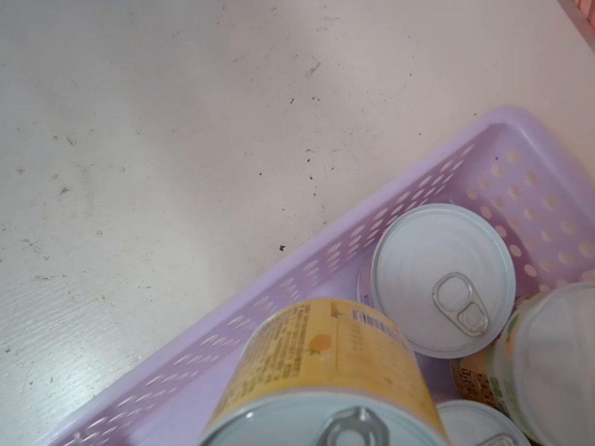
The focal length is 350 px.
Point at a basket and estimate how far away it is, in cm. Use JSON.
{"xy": [502, 170], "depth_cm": 20.5}
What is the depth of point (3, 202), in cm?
24.4
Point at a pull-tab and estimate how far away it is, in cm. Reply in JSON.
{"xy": [454, 294], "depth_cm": 18.2}
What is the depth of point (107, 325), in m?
0.232
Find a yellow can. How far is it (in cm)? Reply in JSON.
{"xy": [311, 410], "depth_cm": 8.8}
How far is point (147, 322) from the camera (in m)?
0.233
